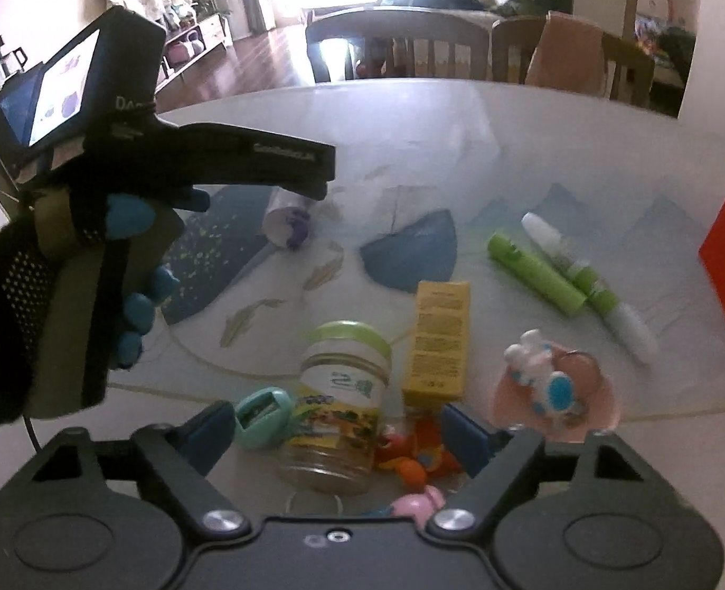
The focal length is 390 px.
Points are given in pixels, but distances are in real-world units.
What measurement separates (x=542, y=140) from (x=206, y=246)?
34.5cm

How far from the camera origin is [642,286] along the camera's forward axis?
23.7 centimetres

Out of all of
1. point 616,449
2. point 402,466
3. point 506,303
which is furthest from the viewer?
point 506,303

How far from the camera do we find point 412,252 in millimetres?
274

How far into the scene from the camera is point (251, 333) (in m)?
0.243

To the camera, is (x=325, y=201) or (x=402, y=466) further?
(x=325, y=201)

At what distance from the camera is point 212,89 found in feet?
9.003

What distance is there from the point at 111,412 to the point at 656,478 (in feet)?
0.910

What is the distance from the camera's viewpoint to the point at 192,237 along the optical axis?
1.026 feet

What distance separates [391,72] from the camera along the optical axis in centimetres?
162.3

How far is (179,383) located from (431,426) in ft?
0.508

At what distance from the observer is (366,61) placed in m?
1.904

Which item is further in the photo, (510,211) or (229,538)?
(510,211)

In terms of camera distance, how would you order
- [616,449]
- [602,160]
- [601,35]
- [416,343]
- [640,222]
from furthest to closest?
[601,35]
[602,160]
[640,222]
[416,343]
[616,449]

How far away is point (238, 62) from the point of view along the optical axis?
10.240ft

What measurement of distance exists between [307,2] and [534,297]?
11.561 feet

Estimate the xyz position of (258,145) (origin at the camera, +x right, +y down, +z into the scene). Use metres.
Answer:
(-0.050, -0.073, 0.178)

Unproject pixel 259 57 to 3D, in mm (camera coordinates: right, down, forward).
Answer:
(-921, -2230, 3112)

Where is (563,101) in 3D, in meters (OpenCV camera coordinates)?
(0.268, -0.257, 0.426)

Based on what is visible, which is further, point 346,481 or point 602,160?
point 602,160

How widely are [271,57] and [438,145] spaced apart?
347.8 centimetres

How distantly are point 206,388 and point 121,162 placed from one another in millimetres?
141

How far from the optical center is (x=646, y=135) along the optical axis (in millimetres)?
377
